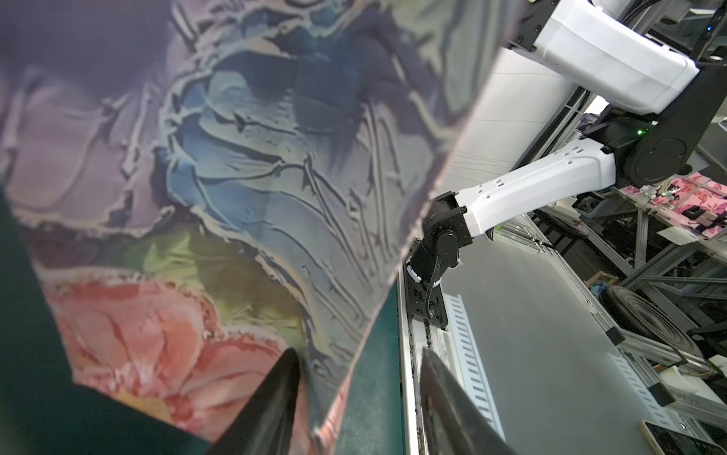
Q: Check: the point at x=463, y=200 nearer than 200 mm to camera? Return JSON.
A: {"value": false}
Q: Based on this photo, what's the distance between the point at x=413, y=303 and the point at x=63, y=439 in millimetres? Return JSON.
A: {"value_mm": 384}
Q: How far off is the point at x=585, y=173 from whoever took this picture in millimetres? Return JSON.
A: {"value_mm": 353}
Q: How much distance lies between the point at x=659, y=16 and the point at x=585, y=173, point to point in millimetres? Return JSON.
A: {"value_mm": 417}
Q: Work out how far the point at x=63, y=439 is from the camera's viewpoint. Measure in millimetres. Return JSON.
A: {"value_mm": 190}
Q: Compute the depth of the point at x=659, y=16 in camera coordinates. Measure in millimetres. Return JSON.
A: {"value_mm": 483}
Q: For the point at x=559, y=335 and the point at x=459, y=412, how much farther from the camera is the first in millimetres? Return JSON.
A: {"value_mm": 448}
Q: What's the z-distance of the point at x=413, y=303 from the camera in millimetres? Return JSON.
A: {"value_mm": 416}
